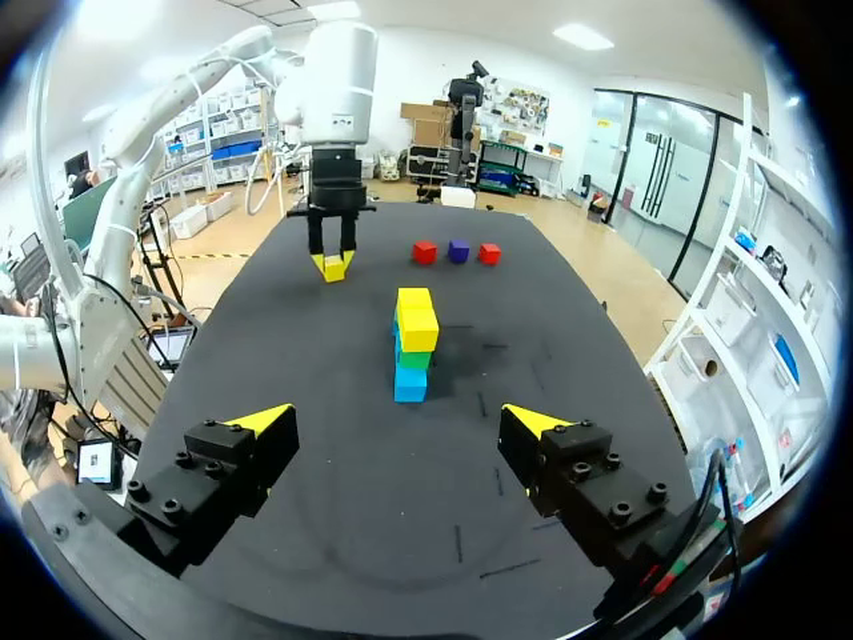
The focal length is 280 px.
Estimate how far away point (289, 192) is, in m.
3.21
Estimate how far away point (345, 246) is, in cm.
42.4
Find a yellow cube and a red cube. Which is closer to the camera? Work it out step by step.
Yellow cube: at (419, 323), depth ≈ 24.9 cm
Red cube: at (489, 252), depth ≈ 50.9 cm
Depths: 24.9 < 50.9
Closer to the camera: yellow cube
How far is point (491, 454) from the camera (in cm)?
24.3
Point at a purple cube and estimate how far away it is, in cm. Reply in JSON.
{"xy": [457, 252], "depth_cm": 50.9}
